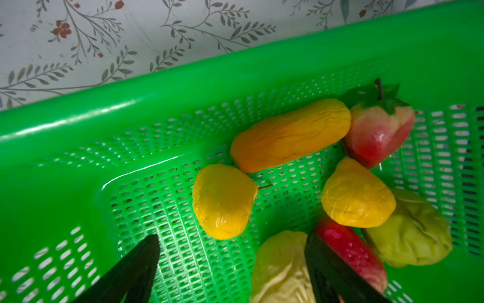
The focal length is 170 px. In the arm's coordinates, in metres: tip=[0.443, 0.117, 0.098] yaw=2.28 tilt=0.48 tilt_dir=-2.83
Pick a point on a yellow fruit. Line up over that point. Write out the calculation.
Yellow fruit: at (222, 202)
Going straight down, the gripper lands at: (222, 219)
Error right in the image ≈ 0.000 m
Error up in the image ≈ 0.011 m
Image right, in the arm's axes = (cos(yaw), sin(yaw)) = (cos(2.28), sin(2.28)) = (-0.651, 0.759)
Image up, in the arm's axes = (-sin(yaw), cos(yaw)) = (-0.759, -0.651)
Move = error right · image right + error up · image up = 0.000 · (-0.651, 0.759) + 0.011 · (-0.759, -0.651) = (-0.008, -0.007) m
Goal = tip + move = (0.443, 0.117) + (-0.008, -0.007) = (0.435, 0.110) m
Length of the move = √((-0.008)² + (-0.007)²) = 0.011 m
Lined up before moving (within 0.02 m)? 0.011 < 0.02, so yes
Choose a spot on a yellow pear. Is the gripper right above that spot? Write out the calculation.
Yellow pear: at (356, 194)
Going straight down, the gripper lands at: (222, 219)
Error right in the image ≈ 0.118 m
Error up in the image ≈ 0.011 m
Image right, in the arm's axes = (cos(yaw), sin(yaw)) = (cos(2.28), sin(2.28)) = (-0.651, 0.759)
Image up, in the arm's axes = (-sin(yaw), cos(yaw)) = (-0.759, -0.651)
Move = error right · image right + error up · image up = 0.118 · (-0.651, 0.759) + 0.011 · (-0.759, -0.651) = (-0.085, 0.082) m
Goal = tip + move = (0.443, 0.117) + (-0.085, 0.082) = (0.358, 0.199) m
Length of the move = √((-0.085)² + 0.082²) = 0.118 m
Lined up (within 0.02 m)? 0.118 ≥ 0.02, so no
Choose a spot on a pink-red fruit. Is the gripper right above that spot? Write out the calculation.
Pink-red fruit: at (379, 134)
Going straight down, the gripper lands at: (222, 219)
Error right in the image ≈ 0.144 m
Error up in the image ≈ 0.059 m
Image right, in the arm's axes = (cos(yaw), sin(yaw)) = (cos(2.28), sin(2.28)) = (-0.651, 0.759)
Image up, in the arm's axes = (-sin(yaw), cos(yaw)) = (-0.759, -0.651)
Move = error right · image right + error up · image up = 0.144 · (-0.651, 0.759) + 0.059 · (-0.759, -0.651) = (-0.139, 0.071) m
Goal = tip + move = (0.443, 0.117) + (-0.139, 0.071) = (0.304, 0.188) m
Length of the move = √((-0.139)² + 0.071²) = 0.156 m
Lined up (within 0.02 m)? 0.156 ≥ 0.02, so no
